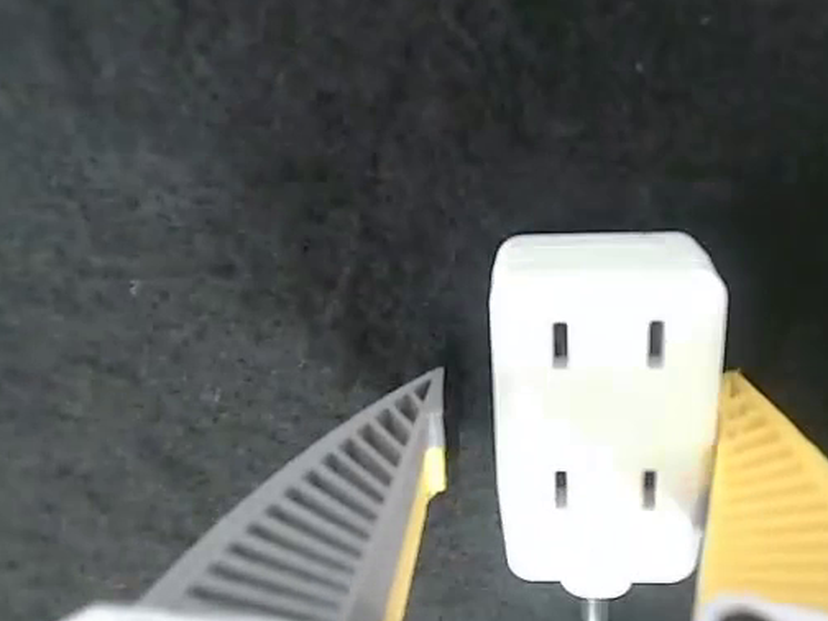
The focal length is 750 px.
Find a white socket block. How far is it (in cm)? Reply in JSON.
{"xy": [608, 321], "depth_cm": 9.6}
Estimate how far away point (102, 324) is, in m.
0.12
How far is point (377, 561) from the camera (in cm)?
8.8
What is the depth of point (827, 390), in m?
0.12
